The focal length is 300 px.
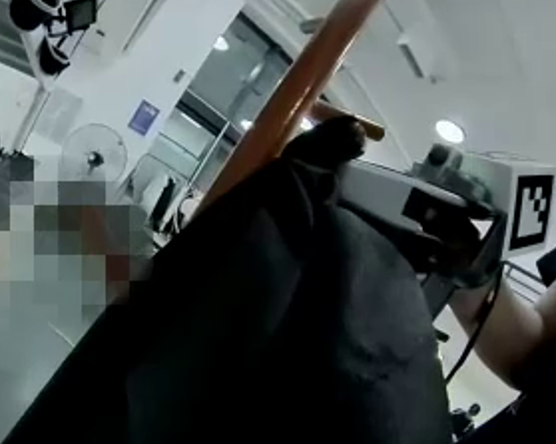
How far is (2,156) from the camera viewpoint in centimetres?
86.0

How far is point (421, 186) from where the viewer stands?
0.683ft

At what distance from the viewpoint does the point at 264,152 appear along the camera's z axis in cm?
25.2

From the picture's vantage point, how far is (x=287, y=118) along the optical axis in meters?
0.259
